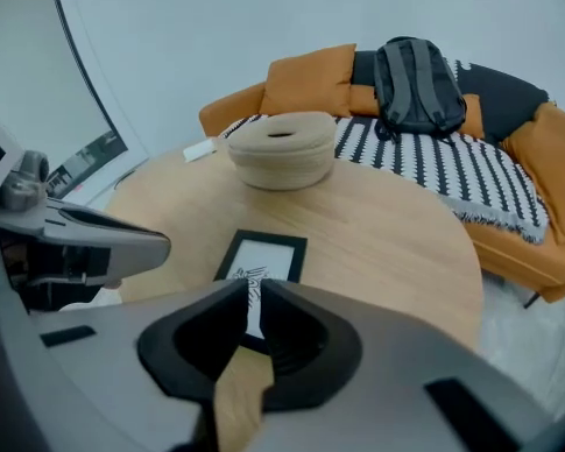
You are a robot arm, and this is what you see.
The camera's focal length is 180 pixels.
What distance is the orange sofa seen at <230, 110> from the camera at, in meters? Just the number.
0.763

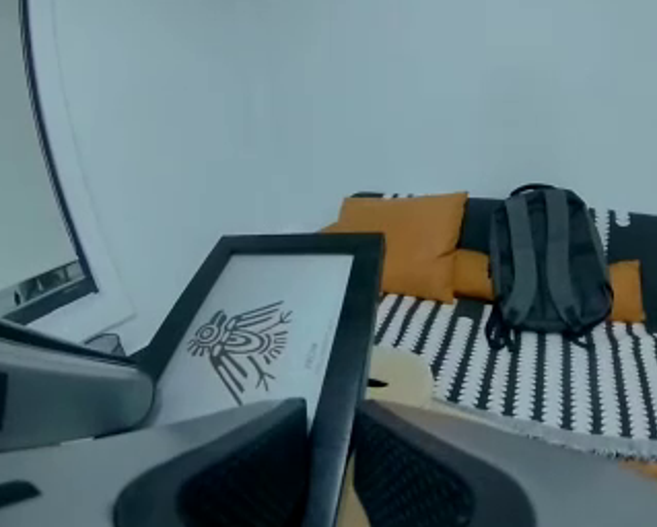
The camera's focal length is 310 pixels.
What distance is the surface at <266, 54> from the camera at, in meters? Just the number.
1.393

